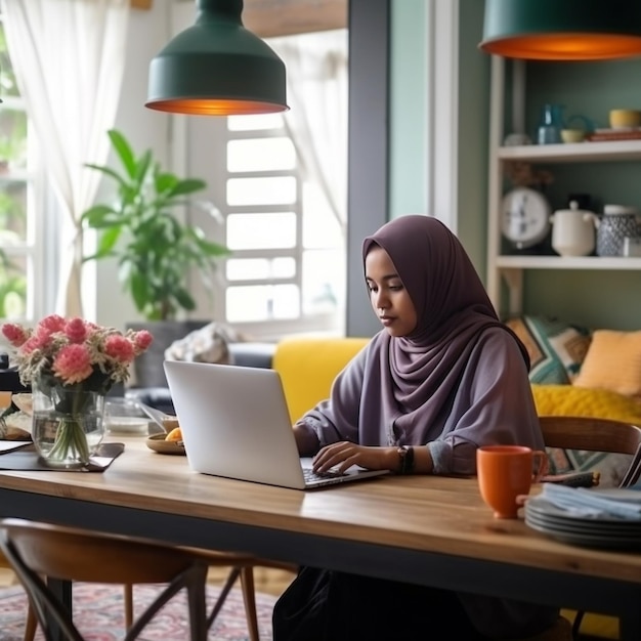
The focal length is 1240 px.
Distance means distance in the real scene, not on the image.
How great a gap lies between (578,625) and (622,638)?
809 mm

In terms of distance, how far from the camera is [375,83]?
471cm

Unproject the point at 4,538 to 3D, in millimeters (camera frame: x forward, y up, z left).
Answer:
(1832, -321, 465)

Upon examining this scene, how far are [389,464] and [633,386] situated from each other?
2.04m

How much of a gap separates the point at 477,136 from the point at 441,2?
1.74 ft

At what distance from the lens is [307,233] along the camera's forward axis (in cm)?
696

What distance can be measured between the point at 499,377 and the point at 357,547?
25.1 inches

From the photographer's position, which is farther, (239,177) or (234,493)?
(239,177)

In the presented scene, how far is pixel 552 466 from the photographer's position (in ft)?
12.3

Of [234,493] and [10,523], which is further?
[234,493]

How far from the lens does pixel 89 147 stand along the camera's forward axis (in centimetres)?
591

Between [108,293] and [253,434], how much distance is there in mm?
4098

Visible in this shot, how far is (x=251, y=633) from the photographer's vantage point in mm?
2771

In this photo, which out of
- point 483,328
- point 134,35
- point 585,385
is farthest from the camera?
point 134,35

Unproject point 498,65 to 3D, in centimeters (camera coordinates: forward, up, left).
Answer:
(470, 96, -67)

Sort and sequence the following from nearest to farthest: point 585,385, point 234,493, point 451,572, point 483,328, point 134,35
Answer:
point 451,572 < point 234,493 < point 483,328 < point 585,385 < point 134,35

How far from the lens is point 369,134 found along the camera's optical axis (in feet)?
15.5

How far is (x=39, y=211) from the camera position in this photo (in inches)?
234

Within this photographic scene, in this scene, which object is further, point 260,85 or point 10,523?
point 260,85

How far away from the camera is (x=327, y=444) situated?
8.68 ft

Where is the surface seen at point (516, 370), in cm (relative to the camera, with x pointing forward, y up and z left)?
(243, -10, -38)

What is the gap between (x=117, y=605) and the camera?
13.1 feet

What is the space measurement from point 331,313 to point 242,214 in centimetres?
84
